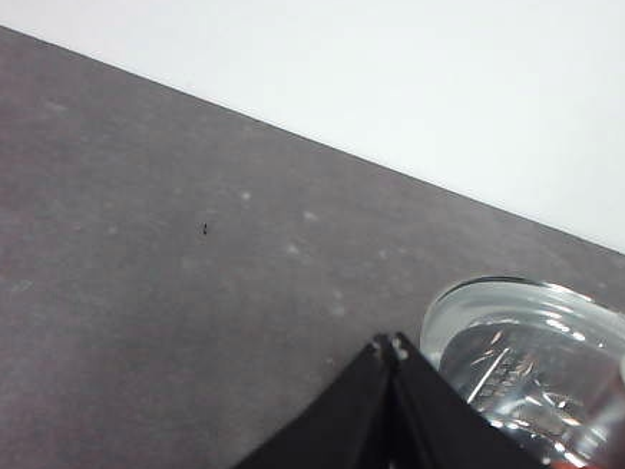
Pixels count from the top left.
### Compute the displacement from the fingertips to the lid near (536,359) in the end-effector frame.
A. 89 millimeters right, 143 millimeters up, 225 millimeters forward
B. 89 millimeters left, 143 millimeters up, 225 millimeters forward
C. 89 millimeters right, 143 millimeters down, 225 millimeters forward
D. 89 millimeters left, 143 millimeters down, 225 millimeters forward
C

